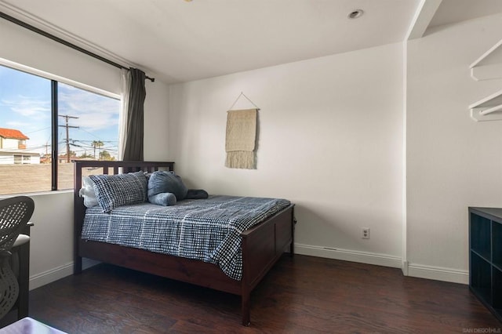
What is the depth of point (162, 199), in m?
2.398
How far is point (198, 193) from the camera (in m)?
2.914
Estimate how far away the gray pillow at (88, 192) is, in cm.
232.0
